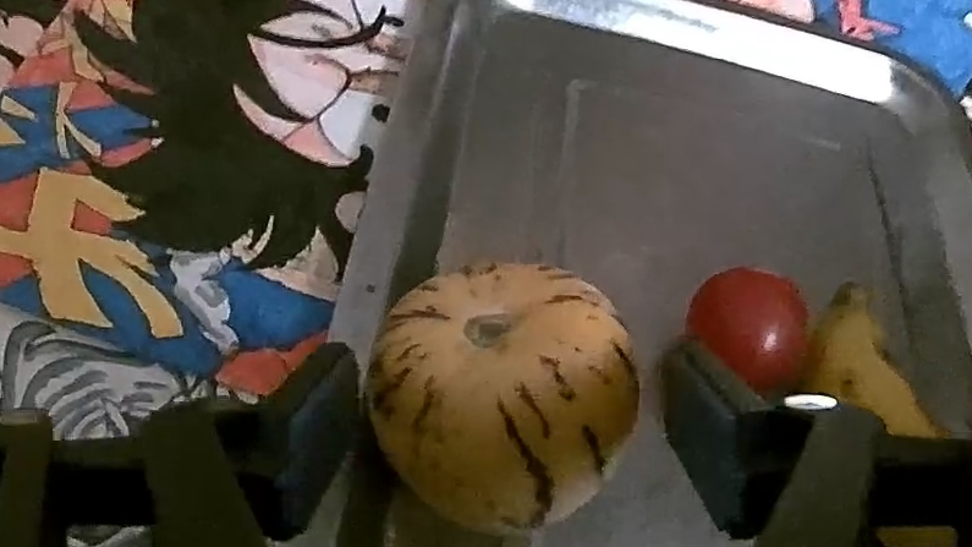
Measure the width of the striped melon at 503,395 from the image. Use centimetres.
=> 5.1
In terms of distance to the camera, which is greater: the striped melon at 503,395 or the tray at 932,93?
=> tray
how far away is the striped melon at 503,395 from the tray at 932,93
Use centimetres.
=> 24.7
